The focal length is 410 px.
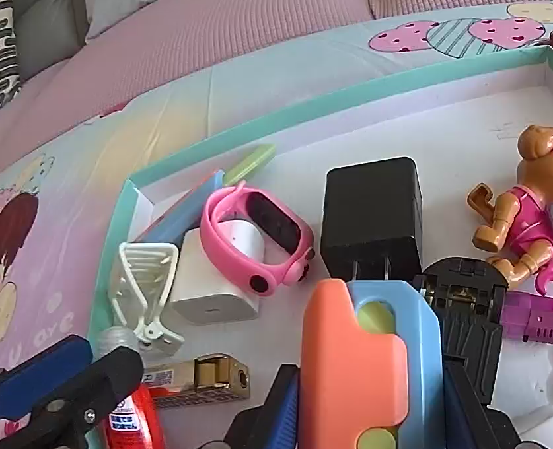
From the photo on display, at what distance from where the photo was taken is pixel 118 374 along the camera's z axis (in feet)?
0.444

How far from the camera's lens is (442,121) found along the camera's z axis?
0.718ft

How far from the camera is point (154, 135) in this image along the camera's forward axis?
0.346m

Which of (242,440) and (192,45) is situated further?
(192,45)

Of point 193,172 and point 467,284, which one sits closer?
point 467,284

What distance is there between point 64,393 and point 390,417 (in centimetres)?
10.5

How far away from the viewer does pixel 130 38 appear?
2.066 ft

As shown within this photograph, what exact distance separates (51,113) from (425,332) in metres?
0.690

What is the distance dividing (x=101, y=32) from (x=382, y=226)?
0.890 meters

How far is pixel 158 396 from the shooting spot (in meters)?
0.166

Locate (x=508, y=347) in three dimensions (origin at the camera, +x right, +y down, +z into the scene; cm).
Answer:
(8.8, 4.7, 13.2)

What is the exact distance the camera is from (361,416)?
0.094 m

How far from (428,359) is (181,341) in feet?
0.404

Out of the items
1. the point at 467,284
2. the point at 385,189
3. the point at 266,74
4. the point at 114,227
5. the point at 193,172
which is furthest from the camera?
the point at 266,74

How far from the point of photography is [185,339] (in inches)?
7.93

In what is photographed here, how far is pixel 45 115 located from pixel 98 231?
461mm

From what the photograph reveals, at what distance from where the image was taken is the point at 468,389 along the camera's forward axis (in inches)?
3.47

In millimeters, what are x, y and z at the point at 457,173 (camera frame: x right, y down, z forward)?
(91, -28, 192)

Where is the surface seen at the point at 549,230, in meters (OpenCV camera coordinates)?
(0.103, 0.000, 0.130)

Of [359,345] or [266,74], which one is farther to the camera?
[266,74]

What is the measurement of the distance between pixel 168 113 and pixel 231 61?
85 mm

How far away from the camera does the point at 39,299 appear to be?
0.290 metres

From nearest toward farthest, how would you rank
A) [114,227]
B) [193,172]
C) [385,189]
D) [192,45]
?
[385,189] → [114,227] → [193,172] → [192,45]
